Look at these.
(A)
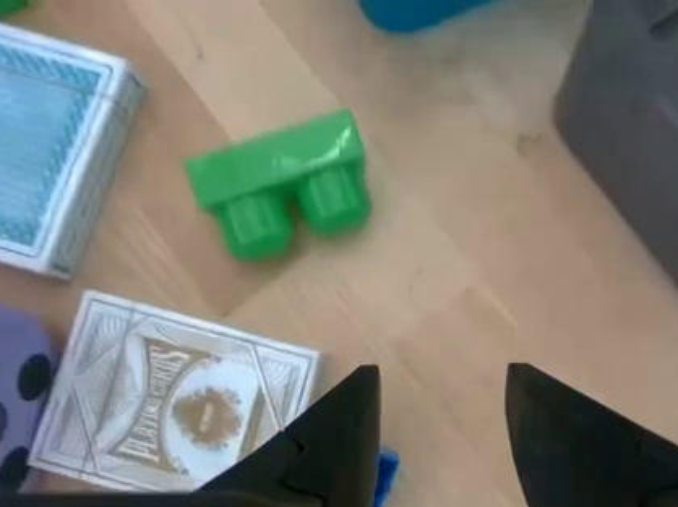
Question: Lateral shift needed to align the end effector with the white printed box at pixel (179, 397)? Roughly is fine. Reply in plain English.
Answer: It's 8 cm left.

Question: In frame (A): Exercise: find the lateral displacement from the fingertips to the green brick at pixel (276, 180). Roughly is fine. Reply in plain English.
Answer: 5 cm left, more or less.

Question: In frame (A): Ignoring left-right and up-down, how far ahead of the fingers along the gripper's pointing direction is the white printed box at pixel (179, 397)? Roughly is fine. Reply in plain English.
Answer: 6 cm ahead.

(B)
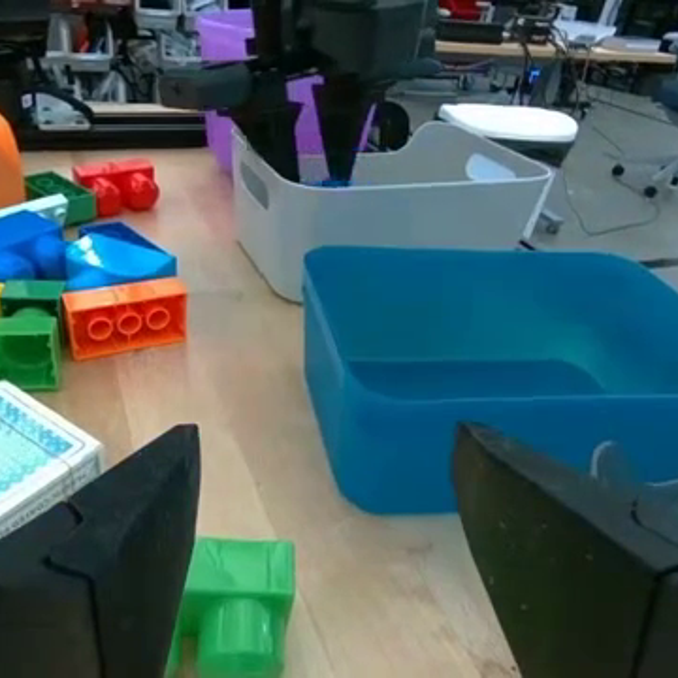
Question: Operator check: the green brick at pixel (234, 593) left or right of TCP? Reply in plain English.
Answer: Left, no doubt.

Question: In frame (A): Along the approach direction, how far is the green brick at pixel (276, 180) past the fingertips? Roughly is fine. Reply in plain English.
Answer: Around 9 cm forward.

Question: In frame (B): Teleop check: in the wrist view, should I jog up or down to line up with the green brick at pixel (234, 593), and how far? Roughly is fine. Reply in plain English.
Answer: Nudge it 8 cm down.

